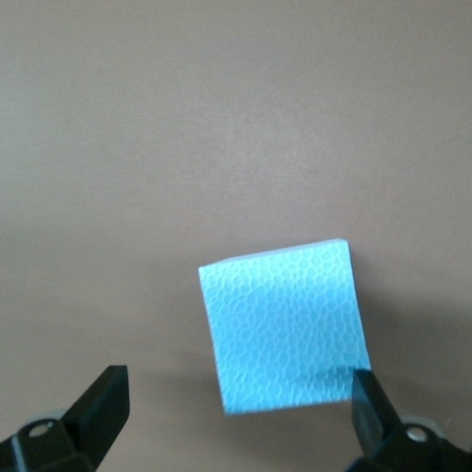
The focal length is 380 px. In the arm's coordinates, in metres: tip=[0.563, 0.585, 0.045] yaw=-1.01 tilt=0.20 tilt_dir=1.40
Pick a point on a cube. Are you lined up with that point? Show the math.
Cube: at (286, 329)
Where the gripper would land: (246, 372)
Offset right in the image: about 0.018 m
Offset up in the image: about 0.019 m
Image right, in the arm's axes = (cos(yaw), sin(yaw)) = (cos(-1.01), sin(-1.01)) = (0.532, -0.847)
Image up, in the arm's axes = (-sin(yaw), cos(yaw)) = (0.847, 0.532)
Move = offset right * image right + offset up * image up = 0.018 * (0.532, -0.847) + 0.019 * (0.847, 0.532) = (0.026, -0.005) m
Goal = tip + move = (0.563, 0.585) + (0.026, -0.005) = (0.589, 0.580) m
Length of the move = sqrt(0.026^2 + (-0.005)^2) = 0.026 m
Lined up (within 0.02 m)? 0.026 >= 0.02, so no
